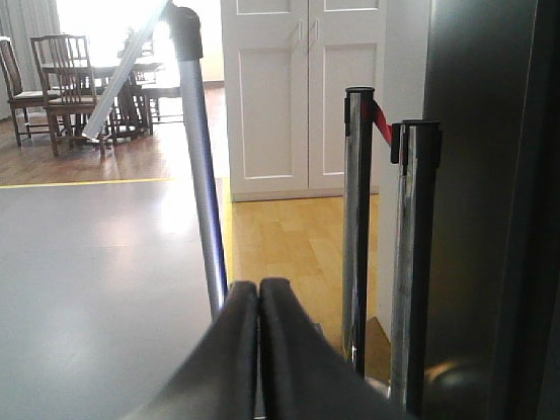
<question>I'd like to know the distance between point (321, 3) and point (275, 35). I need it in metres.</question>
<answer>0.26</answer>
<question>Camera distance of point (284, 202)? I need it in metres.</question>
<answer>2.68</answer>
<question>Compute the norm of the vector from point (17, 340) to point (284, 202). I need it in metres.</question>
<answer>1.41</answer>
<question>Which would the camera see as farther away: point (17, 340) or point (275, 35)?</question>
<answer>point (275, 35)</answer>
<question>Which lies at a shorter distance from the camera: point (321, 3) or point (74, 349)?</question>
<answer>point (74, 349)</answer>
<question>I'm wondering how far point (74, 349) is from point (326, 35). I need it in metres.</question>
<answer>1.78</answer>
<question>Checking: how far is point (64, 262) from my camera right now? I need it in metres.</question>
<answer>2.26</answer>
